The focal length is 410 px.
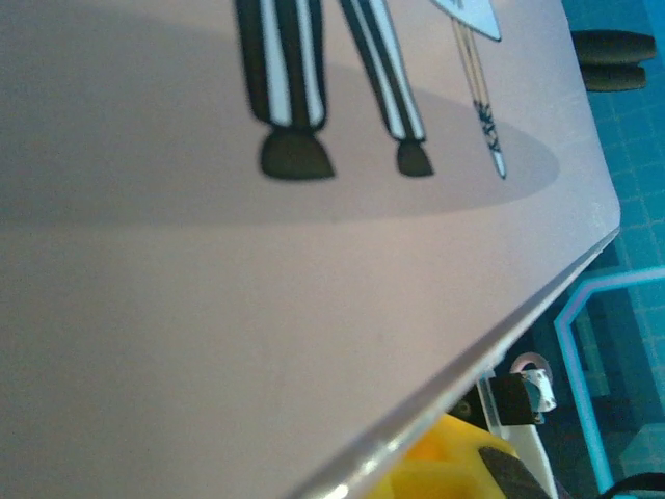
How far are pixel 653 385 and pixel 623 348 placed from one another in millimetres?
53

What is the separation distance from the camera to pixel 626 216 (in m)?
0.526

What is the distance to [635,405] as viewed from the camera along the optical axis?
0.515 metres

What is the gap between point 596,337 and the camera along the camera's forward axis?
0.533 metres

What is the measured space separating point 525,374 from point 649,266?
0.442 m

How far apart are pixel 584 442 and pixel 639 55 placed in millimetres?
468

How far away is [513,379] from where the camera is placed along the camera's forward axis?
0.636ft

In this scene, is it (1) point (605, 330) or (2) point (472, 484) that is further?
(1) point (605, 330)

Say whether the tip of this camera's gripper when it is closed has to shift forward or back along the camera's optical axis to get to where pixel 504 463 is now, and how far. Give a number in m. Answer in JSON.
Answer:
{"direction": "back", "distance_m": 0.036}

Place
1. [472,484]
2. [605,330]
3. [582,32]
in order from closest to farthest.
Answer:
1. [472,484]
2. [582,32]
3. [605,330]

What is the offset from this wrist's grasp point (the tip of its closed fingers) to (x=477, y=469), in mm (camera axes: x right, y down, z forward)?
(19, -4, -38)

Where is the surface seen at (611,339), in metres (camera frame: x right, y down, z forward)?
(0.367, 0.119, 0.526)

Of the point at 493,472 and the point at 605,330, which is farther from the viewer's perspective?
the point at 605,330

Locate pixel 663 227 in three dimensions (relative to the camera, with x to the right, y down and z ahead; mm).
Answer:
(422, -28, 509)

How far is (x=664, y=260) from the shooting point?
507 millimetres

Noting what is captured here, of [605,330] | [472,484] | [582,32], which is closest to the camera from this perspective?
[472,484]

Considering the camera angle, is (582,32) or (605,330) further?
(605,330)

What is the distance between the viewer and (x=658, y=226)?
0.512 meters

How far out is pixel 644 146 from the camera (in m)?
0.521

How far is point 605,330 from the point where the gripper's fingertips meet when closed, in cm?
57.0

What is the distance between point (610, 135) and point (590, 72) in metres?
0.186

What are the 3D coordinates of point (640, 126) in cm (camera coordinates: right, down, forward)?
(40.4, -16.1, 52.4)

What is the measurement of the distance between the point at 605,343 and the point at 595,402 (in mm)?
80

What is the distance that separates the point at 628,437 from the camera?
517 millimetres

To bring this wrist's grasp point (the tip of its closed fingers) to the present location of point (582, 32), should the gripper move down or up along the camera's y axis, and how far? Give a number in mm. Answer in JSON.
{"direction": "up", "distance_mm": 241}

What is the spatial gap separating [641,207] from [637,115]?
0.121 m

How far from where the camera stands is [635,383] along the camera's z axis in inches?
20.30
